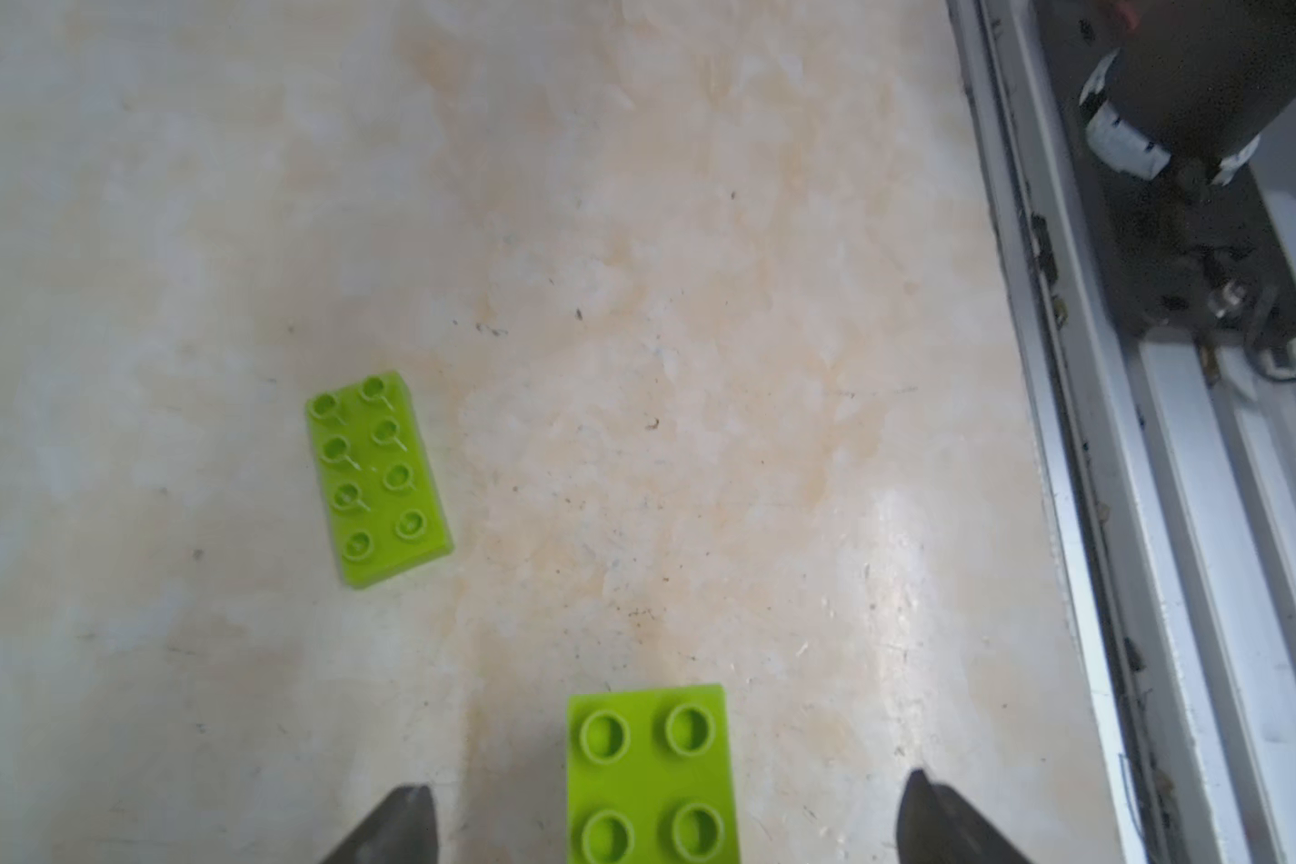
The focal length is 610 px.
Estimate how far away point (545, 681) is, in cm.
17.8
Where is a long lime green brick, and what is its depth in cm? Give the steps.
Location: (653, 850)
Endpoints: (569, 840), (736, 826)
Size in the image = √((736 − 569)² + (840 − 826)²) = 168 px
True size ≈ 2.9 cm
Distance from the camera = focal length × true size ÷ size in the image = 610 × 2.9 ÷ 168 = 10.5 cm
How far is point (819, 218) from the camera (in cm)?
25.0
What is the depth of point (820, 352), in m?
0.226
